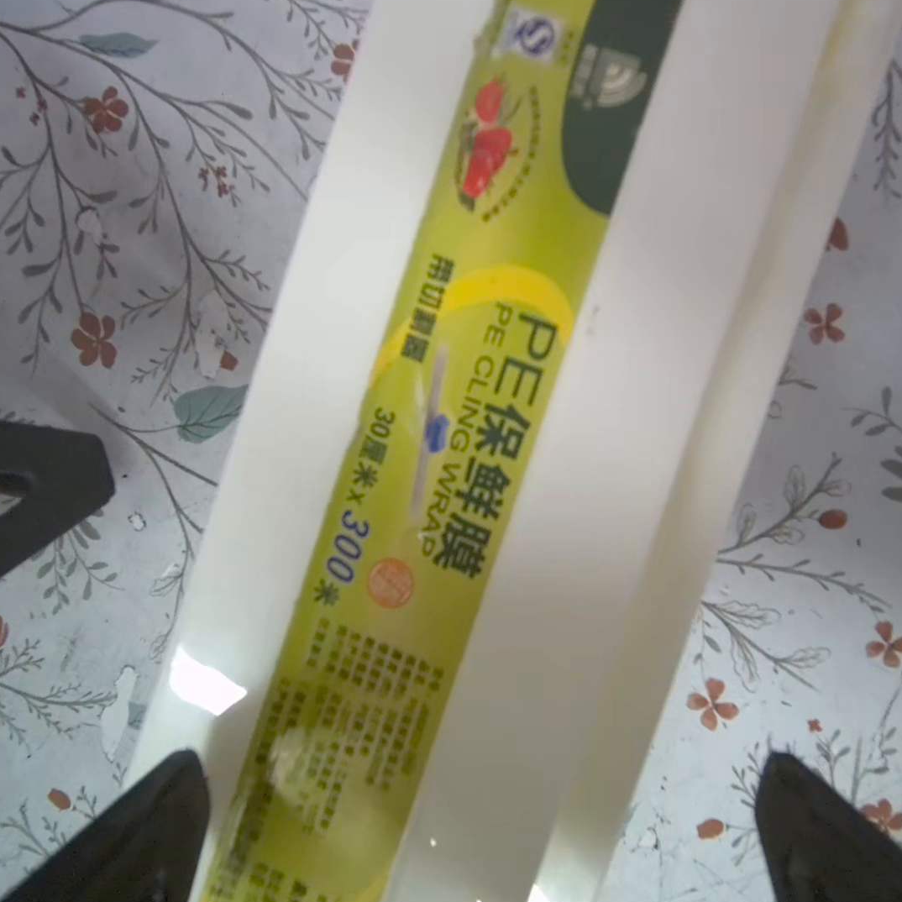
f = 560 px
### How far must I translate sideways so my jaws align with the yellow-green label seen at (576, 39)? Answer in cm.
1.4 cm to the right, approximately.

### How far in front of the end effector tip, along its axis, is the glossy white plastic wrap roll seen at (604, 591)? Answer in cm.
1.1 cm forward.

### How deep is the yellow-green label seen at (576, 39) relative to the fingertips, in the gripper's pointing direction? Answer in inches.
1.9 in from the fingertips.

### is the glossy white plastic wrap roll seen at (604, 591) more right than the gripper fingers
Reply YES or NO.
YES

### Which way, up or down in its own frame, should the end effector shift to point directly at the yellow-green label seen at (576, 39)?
It's up.

